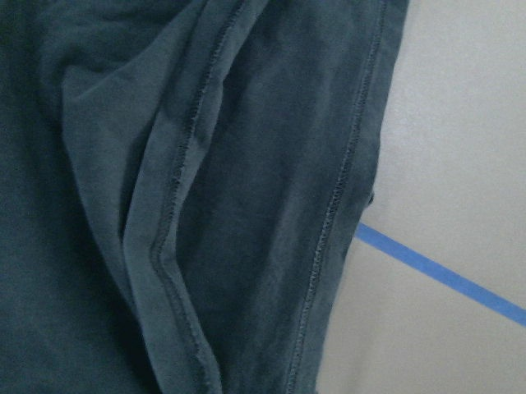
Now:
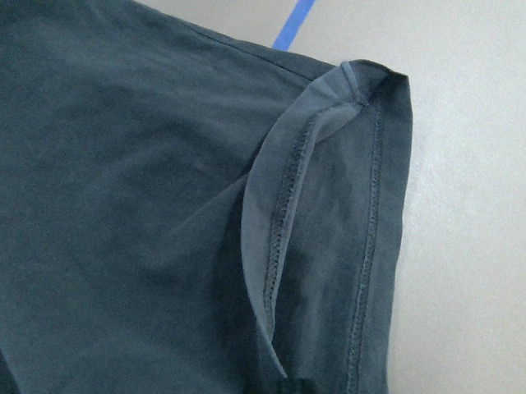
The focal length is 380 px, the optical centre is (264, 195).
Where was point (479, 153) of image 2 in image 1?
out of view
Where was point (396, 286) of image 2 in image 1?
[397, 72]
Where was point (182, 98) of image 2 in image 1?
out of view
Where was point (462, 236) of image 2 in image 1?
[451, 43]
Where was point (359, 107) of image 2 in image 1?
out of view
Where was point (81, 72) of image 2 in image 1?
out of view
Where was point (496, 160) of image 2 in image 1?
out of view
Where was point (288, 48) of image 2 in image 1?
out of view
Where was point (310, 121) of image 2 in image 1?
out of view
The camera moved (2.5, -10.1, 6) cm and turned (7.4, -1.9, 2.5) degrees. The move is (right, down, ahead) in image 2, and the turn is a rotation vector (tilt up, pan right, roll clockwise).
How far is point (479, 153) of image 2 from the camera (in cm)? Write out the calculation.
Match in image 1: out of view, so can't triangulate
Estimated depth: about 23.3 cm
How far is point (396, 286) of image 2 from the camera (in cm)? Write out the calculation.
Match in image 1: (397, 72)
Lens distortion: small
Corrected for the turn = (397, 72) rotated by (-7.4, 1.9, -2.5) degrees = (402, 117)
Parallax in y = 117 - 286 = -169 px
Pixels from centre = 117 - 195 = -78 px
Depth = (focal length * move down - pixels from centre * move ahead) / parallax = (380 * (-10.1) - (-78) * 6) / (-169) = (-3838 - (-468)) / (-169) = -3370 / (-169) = 19.9 cm
